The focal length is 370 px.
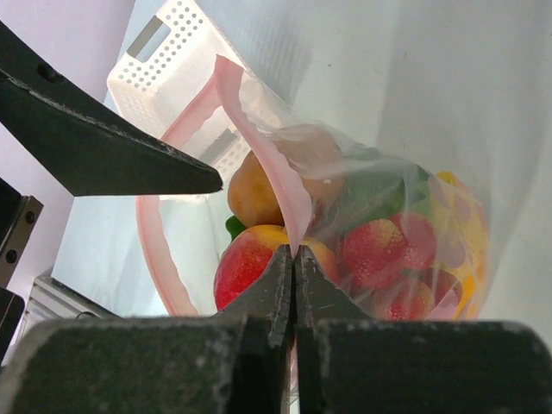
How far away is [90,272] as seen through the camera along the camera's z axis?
0.718 m

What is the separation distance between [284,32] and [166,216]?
13.84 inches

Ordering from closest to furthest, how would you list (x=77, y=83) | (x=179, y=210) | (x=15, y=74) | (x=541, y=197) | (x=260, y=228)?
1. (x=15, y=74)
2. (x=260, y=228)
3. (x=541, y=197)
4. (x=179, y=210)
5. (x=77, y=83)

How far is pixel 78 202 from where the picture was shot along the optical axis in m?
0.783

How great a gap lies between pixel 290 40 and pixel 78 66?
19.68 inches

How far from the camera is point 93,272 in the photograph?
71.1 cm

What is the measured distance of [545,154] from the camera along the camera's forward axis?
1.159ft

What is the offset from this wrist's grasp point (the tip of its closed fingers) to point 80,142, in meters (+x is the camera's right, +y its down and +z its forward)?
(-0.088, -0.044, 0.008)

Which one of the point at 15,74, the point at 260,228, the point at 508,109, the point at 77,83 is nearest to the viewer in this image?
the point at 15,74

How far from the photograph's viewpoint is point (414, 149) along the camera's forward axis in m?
0.427

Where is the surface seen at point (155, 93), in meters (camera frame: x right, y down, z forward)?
(-0.225, -0.213, 0.708)

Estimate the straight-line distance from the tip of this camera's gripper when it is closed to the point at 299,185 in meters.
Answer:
0.031

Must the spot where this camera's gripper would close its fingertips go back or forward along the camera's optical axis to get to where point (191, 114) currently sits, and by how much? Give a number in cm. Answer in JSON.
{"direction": "forward", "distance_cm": 5.6}

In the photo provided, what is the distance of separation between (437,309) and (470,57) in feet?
1.041

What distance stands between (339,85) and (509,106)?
0.210 m

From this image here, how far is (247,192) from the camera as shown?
0.749 ft

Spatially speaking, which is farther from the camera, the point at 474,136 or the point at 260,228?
the point at 474,136

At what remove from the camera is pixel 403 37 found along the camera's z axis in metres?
0.462

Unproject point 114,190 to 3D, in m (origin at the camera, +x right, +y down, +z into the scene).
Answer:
(-0.078, -0.008, 0.184)

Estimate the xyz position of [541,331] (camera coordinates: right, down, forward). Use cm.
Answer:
(24.7, 11.6, 32.9)

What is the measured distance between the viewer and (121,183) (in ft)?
0.584

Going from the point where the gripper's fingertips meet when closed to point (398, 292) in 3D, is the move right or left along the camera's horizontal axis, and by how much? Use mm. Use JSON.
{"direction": "right", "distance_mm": 62}

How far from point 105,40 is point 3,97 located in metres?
0.815

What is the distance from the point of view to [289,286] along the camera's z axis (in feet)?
0.327

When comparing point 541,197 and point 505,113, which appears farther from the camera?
point 505,113

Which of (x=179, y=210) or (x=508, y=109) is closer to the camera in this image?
(x=508, y=109)

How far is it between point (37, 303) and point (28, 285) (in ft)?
0.156
